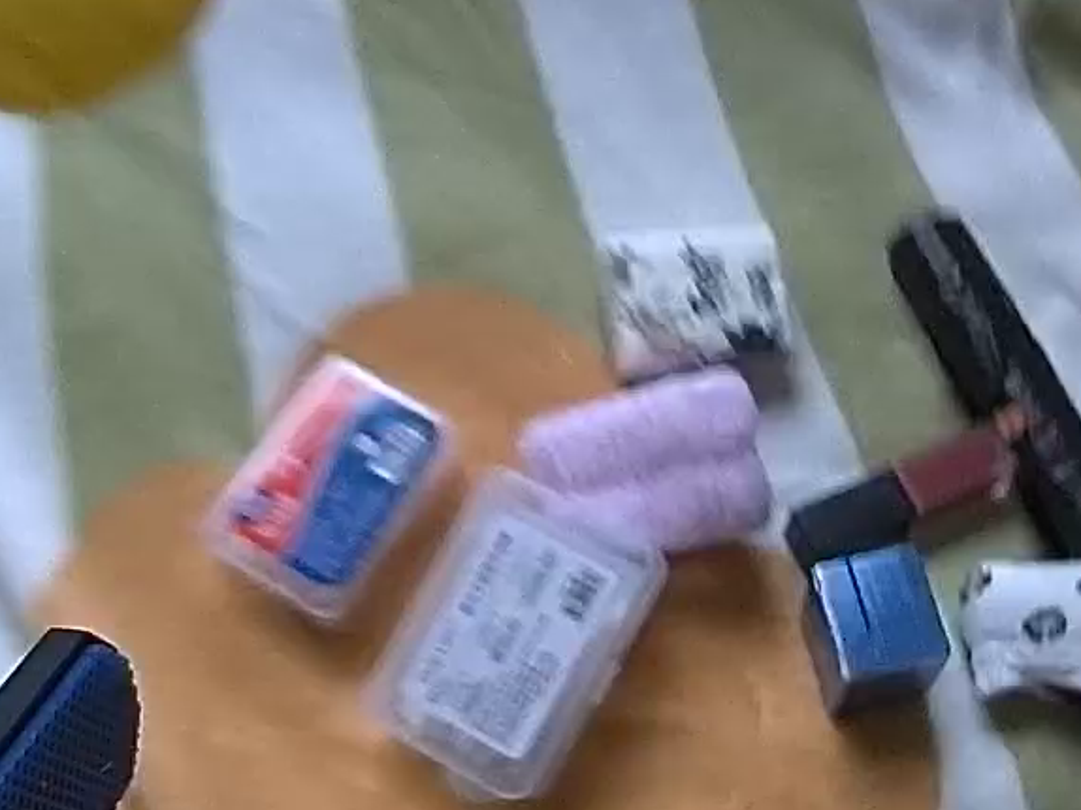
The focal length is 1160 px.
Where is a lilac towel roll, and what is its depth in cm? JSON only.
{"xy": [695, 417], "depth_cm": 35.8}
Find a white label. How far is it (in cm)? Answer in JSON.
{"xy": [537, 596], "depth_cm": 32.6}
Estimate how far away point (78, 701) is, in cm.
9.8
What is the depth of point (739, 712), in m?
0.348
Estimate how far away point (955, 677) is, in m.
0.357
